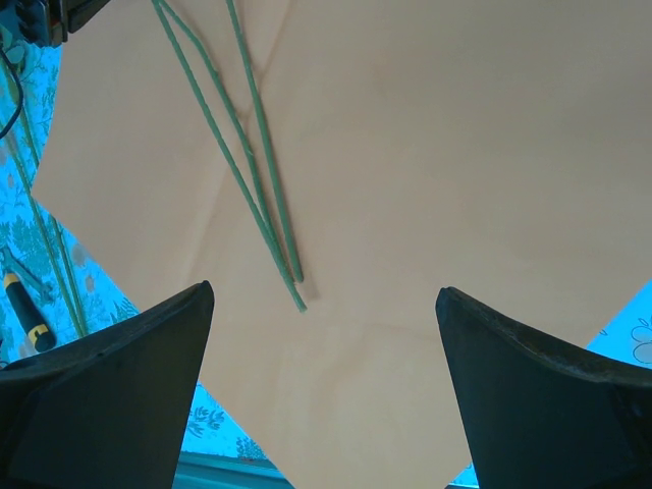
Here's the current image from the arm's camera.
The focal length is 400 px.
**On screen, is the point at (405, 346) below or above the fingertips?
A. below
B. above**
A

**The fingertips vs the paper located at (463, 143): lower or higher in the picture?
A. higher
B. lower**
B

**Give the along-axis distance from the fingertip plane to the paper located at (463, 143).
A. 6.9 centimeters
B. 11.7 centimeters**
B

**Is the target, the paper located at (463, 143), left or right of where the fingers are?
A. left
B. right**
B

